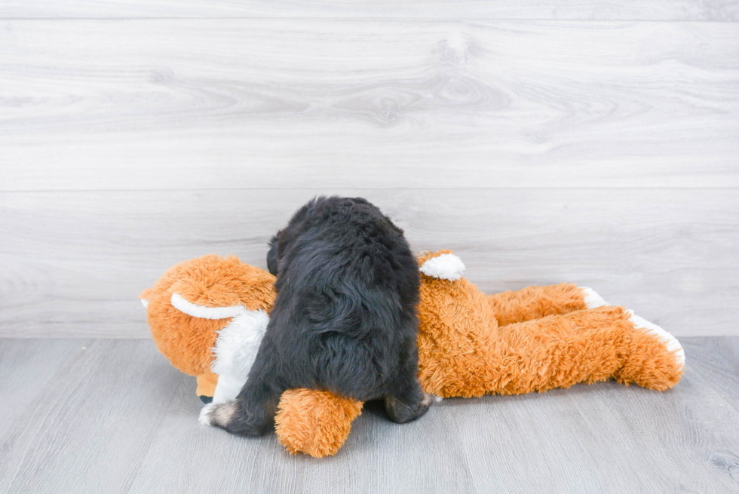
In camera coordinates, the black puppy at pixel 337,317 has a depth of 0.86 m.
From the viewpoint of this photo, the plush fox toy at pixel 450,341 is 1.00 m away.
The scene depth at the spot at pixel 480,356 is 1.01 m.
The camera sees the spot at pixel 230,207 at a depth of 1.13 m.
The camera sees the spot at pixel 337,84 at a depth of 1.09 m.
The scene depth at the spot at pixel 518,43 is 1.08 m.
